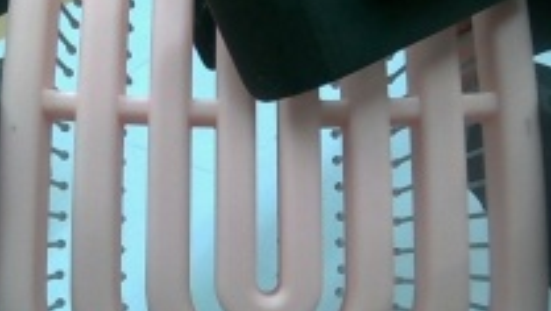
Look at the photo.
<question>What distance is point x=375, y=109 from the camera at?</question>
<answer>0.075 m</answer>
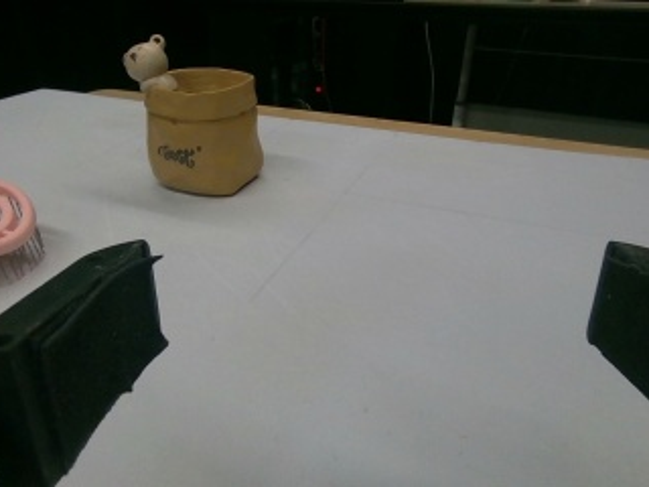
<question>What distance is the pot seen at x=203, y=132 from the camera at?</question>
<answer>0.300 m</answer>
